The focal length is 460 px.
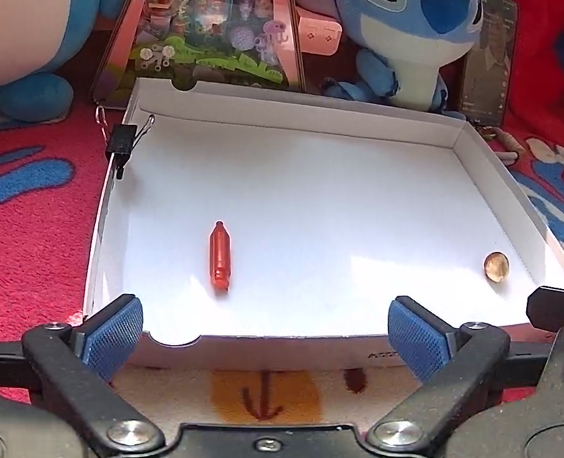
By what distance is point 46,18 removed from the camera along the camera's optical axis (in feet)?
0.861

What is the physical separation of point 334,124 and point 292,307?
0.635 feet

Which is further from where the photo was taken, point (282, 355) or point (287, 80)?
point (287, 80)

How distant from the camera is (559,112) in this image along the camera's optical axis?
1.701 ft

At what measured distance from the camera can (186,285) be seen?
0.781 ft

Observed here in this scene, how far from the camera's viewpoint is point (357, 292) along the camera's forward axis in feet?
0.868

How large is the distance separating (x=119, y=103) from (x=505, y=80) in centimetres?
43.5

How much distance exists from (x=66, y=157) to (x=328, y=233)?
18.7 cm

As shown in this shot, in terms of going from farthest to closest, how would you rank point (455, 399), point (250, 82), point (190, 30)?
1. point (250, 82)
2. point (190, 30)
3. point (455, 399)

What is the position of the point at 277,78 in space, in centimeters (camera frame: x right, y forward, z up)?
(-0.3, 36.6, 12.5)

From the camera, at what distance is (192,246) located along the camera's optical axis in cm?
25.9

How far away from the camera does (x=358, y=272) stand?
275 millimetres

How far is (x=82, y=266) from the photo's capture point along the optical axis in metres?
0.230

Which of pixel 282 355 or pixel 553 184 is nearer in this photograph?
pixel 282 355

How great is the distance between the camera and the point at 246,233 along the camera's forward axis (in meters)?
0.278

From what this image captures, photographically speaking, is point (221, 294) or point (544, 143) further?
point (544, 143)

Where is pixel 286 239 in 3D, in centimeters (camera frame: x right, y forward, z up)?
(0.3, 28.1, -0.7)

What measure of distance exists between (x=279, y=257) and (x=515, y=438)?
0.710 ft

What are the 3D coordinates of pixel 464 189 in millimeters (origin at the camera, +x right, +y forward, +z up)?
(158, 372, 32)

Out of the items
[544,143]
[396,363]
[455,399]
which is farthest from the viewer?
[544,143]

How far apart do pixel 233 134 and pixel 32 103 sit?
163 millimetres

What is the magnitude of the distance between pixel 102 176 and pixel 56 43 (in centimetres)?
10.9

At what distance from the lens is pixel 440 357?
108mm
